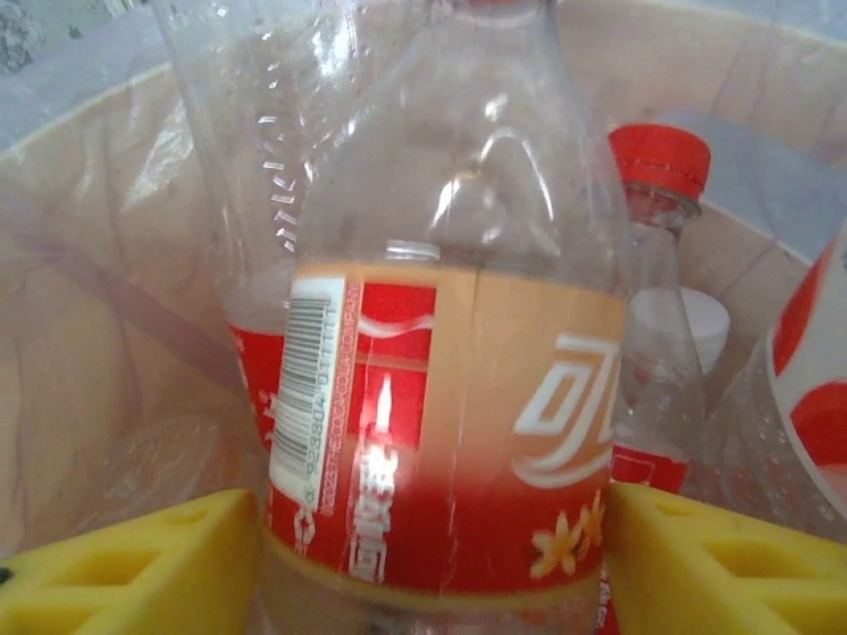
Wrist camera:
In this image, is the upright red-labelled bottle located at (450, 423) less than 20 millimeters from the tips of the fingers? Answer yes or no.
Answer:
no
